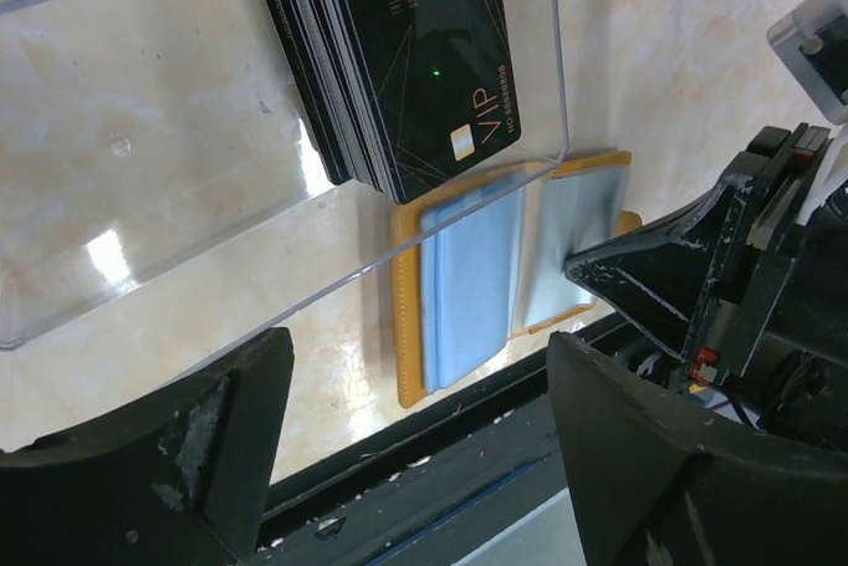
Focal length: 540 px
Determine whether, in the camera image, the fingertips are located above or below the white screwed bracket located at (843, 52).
below

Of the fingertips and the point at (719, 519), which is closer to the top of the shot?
the fingertips

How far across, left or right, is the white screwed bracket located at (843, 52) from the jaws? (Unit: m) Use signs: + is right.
+0.131

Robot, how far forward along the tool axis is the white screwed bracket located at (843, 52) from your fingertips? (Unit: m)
0.075

